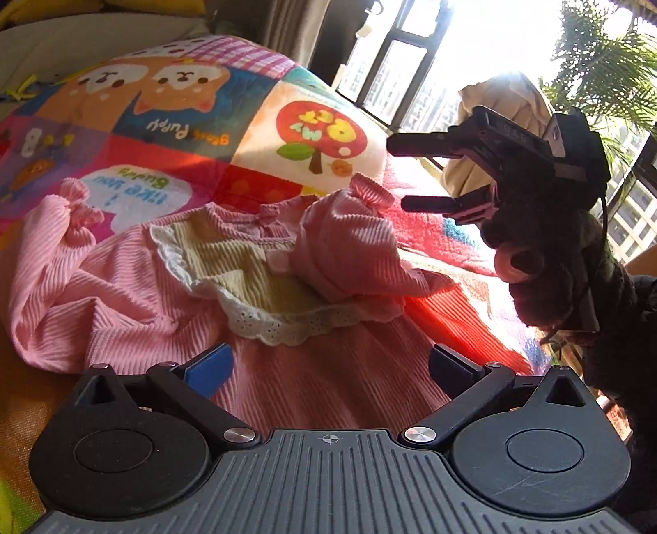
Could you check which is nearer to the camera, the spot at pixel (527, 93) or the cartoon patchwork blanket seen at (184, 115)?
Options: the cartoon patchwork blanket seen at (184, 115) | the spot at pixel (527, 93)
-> the cartoon patchwork blanket seen at (184, 115)
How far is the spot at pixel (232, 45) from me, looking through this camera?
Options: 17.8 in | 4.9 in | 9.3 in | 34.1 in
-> 17.8 in
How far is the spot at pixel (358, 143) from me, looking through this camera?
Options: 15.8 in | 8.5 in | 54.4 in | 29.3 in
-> 15.8 in
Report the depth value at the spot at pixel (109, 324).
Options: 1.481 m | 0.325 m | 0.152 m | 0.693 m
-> 0.152 m
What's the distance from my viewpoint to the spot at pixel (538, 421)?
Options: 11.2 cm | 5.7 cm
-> 5.7 cm
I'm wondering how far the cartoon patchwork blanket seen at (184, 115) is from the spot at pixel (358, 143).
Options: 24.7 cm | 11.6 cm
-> 24.7 cm
